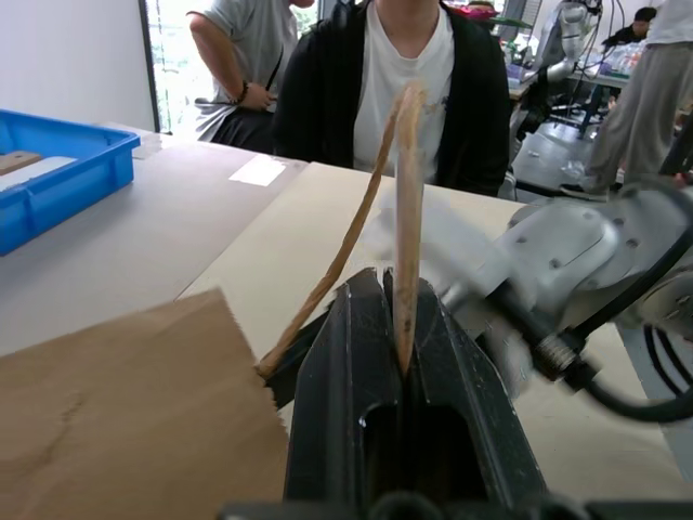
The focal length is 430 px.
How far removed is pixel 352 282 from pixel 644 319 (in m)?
0.190

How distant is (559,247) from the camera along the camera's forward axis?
0.193 m

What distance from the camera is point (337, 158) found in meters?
0.937

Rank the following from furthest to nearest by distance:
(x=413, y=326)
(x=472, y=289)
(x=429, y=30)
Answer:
1. (x=429, y=30)
2. (x=472, y=289)
3. (x=413, y=326)

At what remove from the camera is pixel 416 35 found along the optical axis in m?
0.847

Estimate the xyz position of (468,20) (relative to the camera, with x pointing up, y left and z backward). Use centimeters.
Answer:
(50.8, -25.6, -88.6)

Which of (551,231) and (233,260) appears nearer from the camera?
(551,231)

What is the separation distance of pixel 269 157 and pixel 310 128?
22.6 cm

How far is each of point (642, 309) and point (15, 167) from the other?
63.9 centimetres

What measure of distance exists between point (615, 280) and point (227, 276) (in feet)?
1.097

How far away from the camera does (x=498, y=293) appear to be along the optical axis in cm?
17.1

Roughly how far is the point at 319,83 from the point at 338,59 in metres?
0.061

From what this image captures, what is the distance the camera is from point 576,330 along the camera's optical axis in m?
0.191

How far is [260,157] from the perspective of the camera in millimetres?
728

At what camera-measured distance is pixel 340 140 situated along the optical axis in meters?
0.916

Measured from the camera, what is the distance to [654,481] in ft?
0.881

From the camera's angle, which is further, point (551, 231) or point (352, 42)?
point (352, 42)

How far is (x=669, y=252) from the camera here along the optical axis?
191 mm

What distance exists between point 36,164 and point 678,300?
2.116 feet

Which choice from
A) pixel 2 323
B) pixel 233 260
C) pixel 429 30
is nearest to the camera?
pixel 2 323

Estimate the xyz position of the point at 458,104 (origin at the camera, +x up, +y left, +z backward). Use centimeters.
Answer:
(33.0, -23.5, -89.0)

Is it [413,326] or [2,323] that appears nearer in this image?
[413,326]

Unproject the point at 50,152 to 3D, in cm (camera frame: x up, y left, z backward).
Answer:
(15.4, 41.5, -59.1)
